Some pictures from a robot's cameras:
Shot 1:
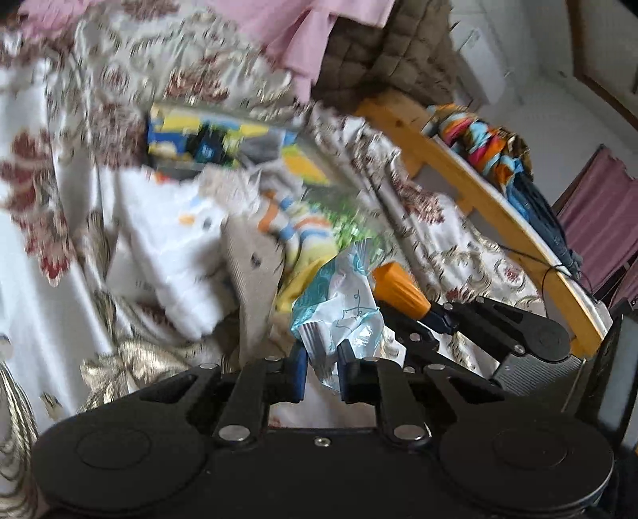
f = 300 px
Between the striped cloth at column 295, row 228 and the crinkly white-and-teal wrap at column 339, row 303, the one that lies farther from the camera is the striped cloth.
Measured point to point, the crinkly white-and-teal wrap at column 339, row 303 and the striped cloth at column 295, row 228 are one hundred fifty-four millimetres apart.
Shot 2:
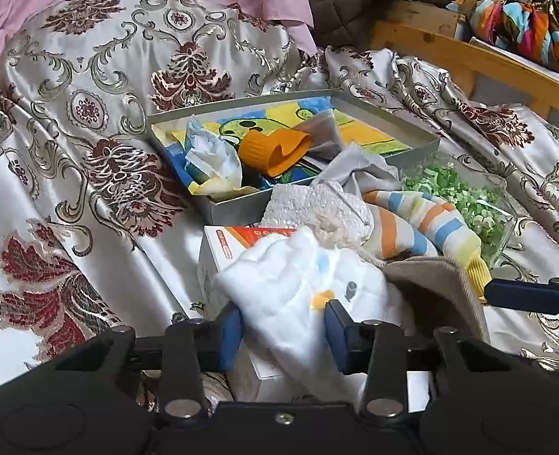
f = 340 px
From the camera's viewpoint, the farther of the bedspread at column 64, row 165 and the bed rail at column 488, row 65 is the bed rail.
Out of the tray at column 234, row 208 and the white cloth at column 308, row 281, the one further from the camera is the tray.
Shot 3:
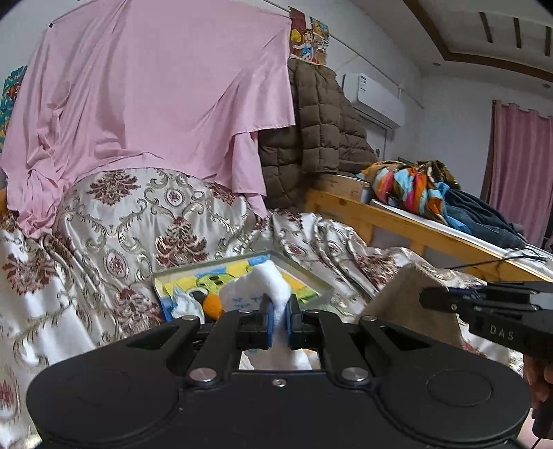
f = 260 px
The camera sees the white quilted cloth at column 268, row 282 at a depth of one hundred thirty-six millimetres.
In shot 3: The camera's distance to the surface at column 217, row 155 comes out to one thousand thirty-three millimetres.
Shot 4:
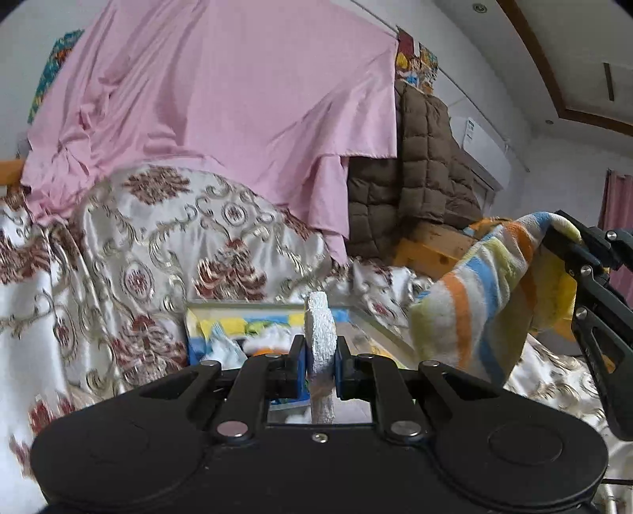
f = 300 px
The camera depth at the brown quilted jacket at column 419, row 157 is seven hundred ninety-eight millimetres.
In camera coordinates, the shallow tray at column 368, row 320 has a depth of five hundred seventy-eight millimetres.
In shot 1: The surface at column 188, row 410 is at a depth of sixty-four millimetres.
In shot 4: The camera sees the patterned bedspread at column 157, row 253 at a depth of four hundred sixty-two millimetres.
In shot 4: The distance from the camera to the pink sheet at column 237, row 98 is eight hundred fifty-nine millimetres.
